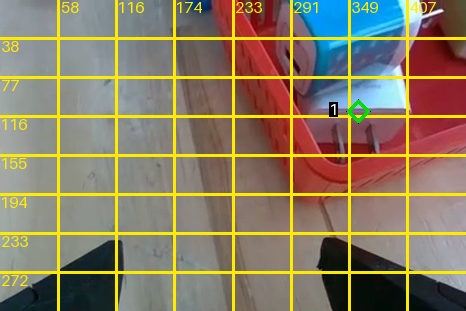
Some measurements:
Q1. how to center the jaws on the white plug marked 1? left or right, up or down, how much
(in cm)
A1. right by 4.7; up by 4.0

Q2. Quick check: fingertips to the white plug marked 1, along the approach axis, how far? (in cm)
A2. 3.5

